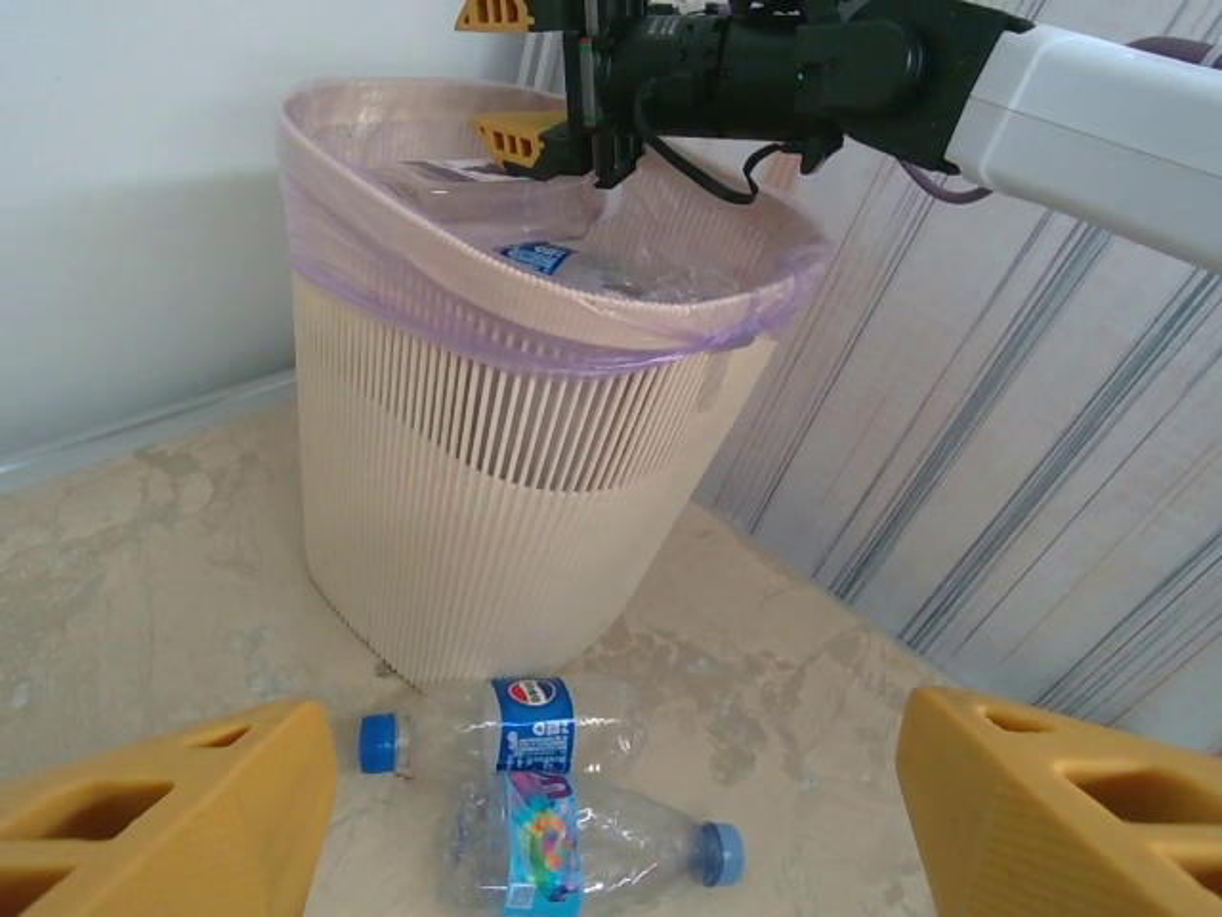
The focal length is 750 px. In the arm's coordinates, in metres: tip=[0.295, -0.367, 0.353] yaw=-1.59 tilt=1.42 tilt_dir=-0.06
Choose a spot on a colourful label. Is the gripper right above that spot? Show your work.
Colourful label: at (573, 841)
Going straight down, the gripper lands: below the image
Offset right in the image ~ 0.064 m
Offset up in the image ~ 0.136 m
Image right, in the arm's axes = (cos(yaw), sin(yaw)) = (cos(-1.59), sin(-1.59)) = (-0.019, -1.000)
Image up, in the arm's axes = (-sin(yaw), cos(yaw)) = (1.000, -0.019)
Move = offset right * image right + offset up * image up = 0.064 * (-0.019, -1.000) + 0.136 * (1.000, -0.019) = (0.135, -0.067) m
New position = tip + move = (0.295, -0.367) + (0.135, -0.067) = (0.430, -0.434) m
Length of the move = sqrt(0.135**2 + (-0.067)**2) = 0.151 m
Lined up (within 0.02 m)? 0.151 >= 0.02, so no
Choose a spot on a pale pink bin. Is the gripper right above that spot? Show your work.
Pale pink bin: at (516, 440)
Going straight down, the gripper lands: below the image
Offset right in the image ~ -0.011 m
Offset up in the image ~ 0.207 m
Image right, in the arm's axes = (cos(yaw), sin(yaw)) = (cos(-1.59), sin(-1.59)) = (-0.019, -1.000)
Image up, in the arm's axes = (-sin(yaw), cos(yaw)) = (1.000, -0.019)
Move = offset right * image right + offset up * image up = -0.011 * (-0.019, -1.000) + 0.207 * (1.000, -0.019) = (0.207, 0.007) m
New position = tip + move = (0.295, -0.367) + (0.207, 0.007) = (0.502, -0.360) m
Length of the move = sqrt(0.207**2 + 0.007**2) = 0.207 m
Lined up (within 0.02 m)? 0.207 >= 0.02, so no
